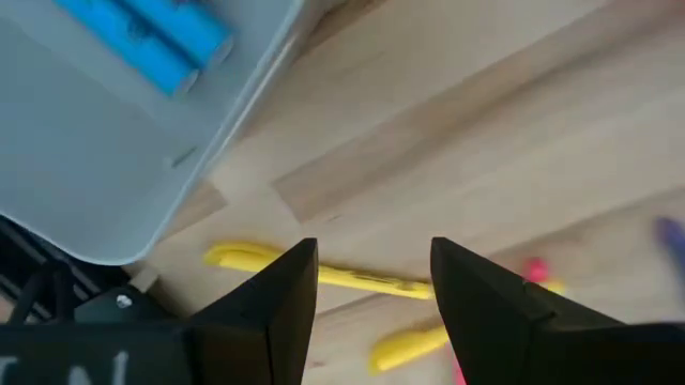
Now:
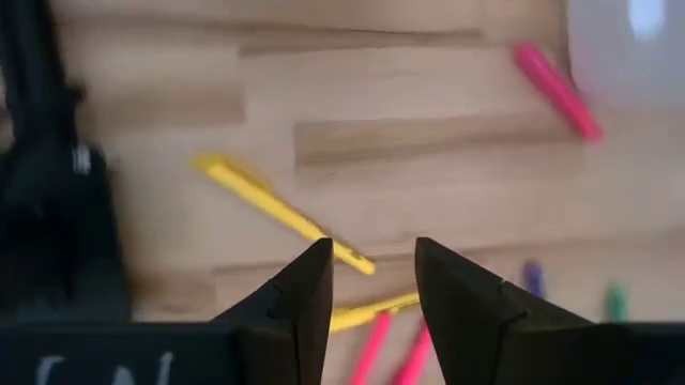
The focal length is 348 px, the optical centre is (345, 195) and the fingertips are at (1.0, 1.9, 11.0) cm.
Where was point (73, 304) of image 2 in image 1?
out of view
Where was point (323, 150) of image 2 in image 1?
[317, 195]
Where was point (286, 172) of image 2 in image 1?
[292, 232]
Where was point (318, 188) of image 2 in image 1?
[330, 234]
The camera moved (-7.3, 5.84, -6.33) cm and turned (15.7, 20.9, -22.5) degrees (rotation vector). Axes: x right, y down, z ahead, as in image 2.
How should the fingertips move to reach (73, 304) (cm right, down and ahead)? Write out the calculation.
Match in image 1: out of view, so can't triangulate
Depth by eye ≈ 20.2 cm
Right of the camera ≈ -16.0 cm
Down from the camera ≈ 6.4 cm
Offset = (right, down, depth) − fingertips = (-16.0, 6.4, 20.2) − (1.0, 1.9, 11.0) = (-17.0, 4.5, 9.2) cm
Between the fingers? no
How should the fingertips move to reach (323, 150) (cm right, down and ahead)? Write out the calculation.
Match in image 1: (317, 195)
Lens distortion: small
Corrected for the turn = (317, 195) rotated by (-15.7, -20.9, 22.5) degrees = (160, 256)
Disparity in x = 160 − 323 = -163 px
Pixels from centre = 160 − 345 = -185 px
Depth = (focal length × move right − pixels from centre × move ahead) / disparity = (348 × (-7.3) − (-185) × (-6.33)) / (-163) = (-2540.4 − 1171.05) / (-163) = -3711.45 / (-163) = 22.8 cm
Right of the camera = (x − centre x) × depth / focal length = (323 − 345) × 22.8 / 348 = -1.4 cm
Down from the camera = (y − centre y) × depth / focal length = (150 − 195) × 22.8 / 348 = -2.9 cm
Offset = (right, down, depth) − fingertips = (-1.4, -2.9, 22.8) − (1.0, 1.9, 11.0) = (-2.4, -4.8, 11.8) cm
Between the fingers? no
